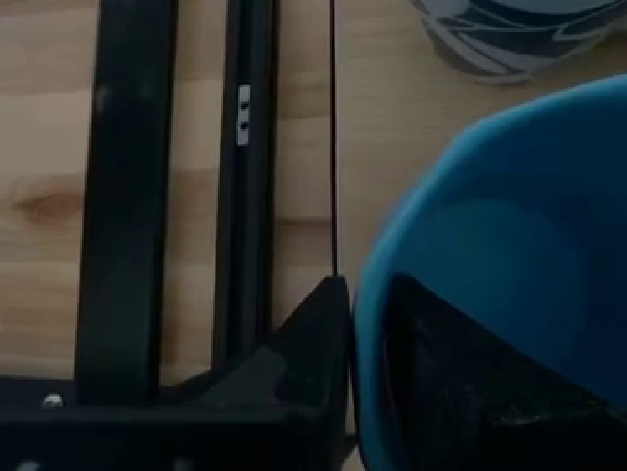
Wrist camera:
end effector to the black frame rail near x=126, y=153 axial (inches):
6
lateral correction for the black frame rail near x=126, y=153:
left
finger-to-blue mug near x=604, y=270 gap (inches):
3
